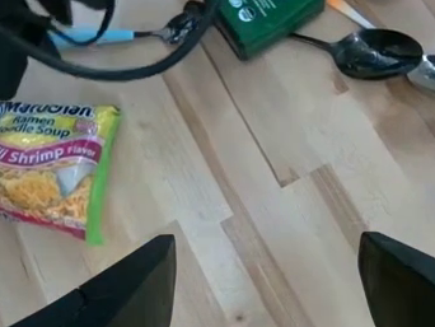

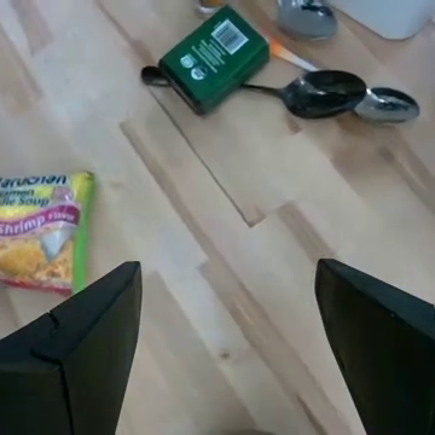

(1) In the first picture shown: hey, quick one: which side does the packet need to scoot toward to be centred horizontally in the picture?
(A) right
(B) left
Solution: (A) right
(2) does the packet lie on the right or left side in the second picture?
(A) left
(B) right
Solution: (A) left
